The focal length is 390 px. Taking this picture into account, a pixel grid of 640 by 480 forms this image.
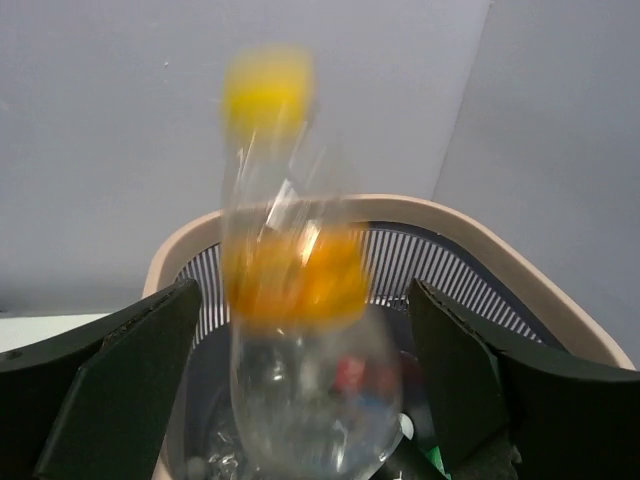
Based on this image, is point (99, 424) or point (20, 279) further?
point (20, 279)

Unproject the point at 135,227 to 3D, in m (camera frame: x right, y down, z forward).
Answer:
(-0.282, -0.028, 0.594)

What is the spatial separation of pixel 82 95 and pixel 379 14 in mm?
388

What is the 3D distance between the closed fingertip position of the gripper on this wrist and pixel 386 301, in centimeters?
24.5

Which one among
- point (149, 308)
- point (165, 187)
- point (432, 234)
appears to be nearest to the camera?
point (149, 308)

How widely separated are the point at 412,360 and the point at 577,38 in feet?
1.185

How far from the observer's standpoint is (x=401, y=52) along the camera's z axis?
533 mm

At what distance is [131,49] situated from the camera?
46.4cm

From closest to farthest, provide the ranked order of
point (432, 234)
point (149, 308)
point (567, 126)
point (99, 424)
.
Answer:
point (99, 424) < point (149, 308) < point (432, 234) < point (567, 126)

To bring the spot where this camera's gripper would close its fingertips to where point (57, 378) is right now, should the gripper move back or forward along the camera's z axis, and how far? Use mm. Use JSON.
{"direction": "back", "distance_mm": 79}

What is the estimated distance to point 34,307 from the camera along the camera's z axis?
2.080ft

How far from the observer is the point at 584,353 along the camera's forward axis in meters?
0.214

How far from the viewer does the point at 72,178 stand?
53.3 cm

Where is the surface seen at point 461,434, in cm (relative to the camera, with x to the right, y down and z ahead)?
(3.5, 4.7, 9.8)

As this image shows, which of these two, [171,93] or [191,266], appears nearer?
[191,266]

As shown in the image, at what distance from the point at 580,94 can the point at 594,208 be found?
11.6 cm

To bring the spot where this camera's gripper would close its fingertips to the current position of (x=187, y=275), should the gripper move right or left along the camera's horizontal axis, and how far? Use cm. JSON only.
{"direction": "left", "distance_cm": 8.9}

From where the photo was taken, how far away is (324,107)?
0.553 metres

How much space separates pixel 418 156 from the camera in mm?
631

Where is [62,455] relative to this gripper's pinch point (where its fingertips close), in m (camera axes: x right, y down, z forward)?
(-0.042, 0.023, -0.076)

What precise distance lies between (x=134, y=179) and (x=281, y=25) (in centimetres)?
28.9

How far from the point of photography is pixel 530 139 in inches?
17.89

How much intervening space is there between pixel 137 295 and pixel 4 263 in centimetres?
19.2

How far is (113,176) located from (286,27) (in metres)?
0.309

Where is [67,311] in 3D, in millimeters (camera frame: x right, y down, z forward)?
(-422, 109, 648)

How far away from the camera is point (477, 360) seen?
0.290ft

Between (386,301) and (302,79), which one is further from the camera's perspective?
(302,79)
